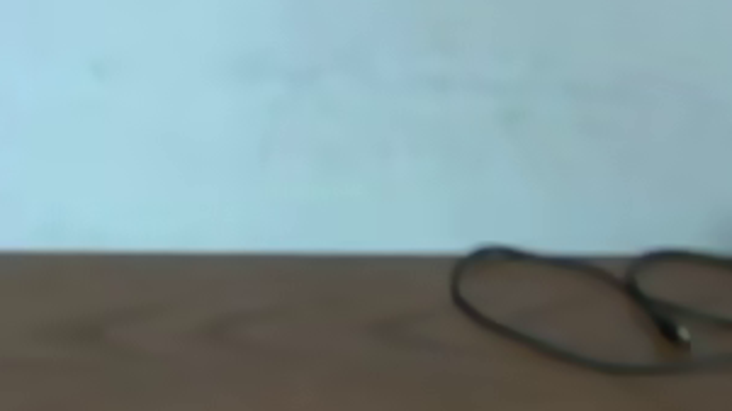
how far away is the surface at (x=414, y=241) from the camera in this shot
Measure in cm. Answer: around 63.5cm
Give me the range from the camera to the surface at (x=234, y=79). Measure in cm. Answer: around 55.9cm
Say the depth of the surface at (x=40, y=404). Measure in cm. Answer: around 44.1cm
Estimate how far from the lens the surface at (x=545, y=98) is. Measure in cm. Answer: around 59.8cm
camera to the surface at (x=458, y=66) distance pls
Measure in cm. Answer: around 57.7cm
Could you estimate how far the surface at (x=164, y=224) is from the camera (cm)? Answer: around 59.7cm
